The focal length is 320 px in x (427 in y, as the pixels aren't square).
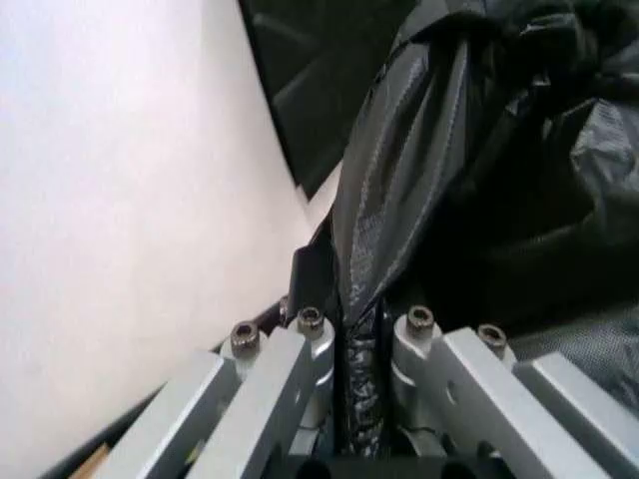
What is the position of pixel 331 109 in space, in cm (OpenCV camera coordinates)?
(1.8, -12.6, 41.1)

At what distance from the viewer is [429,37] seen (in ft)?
0.371

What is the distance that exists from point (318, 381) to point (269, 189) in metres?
0.381

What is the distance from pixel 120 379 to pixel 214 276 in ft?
0.591

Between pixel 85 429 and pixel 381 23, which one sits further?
pixel 85 429

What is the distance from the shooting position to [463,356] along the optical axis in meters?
0.070

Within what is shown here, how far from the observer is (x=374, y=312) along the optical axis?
9.9 cm

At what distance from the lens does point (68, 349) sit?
0.419 meters

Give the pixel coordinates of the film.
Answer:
(357, 330)

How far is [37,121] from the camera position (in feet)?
1.019

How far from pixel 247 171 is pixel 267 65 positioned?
0.377 ft

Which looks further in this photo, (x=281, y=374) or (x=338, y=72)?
(x=338, y=72)

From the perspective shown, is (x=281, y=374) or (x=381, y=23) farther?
(x=381, y=23)

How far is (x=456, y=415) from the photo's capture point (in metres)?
0.074

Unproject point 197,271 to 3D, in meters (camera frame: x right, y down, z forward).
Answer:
(-0.170, 0.032, 0.457)

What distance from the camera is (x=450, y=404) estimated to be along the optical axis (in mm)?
75

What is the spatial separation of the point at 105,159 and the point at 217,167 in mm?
120

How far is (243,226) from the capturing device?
46.0 cm
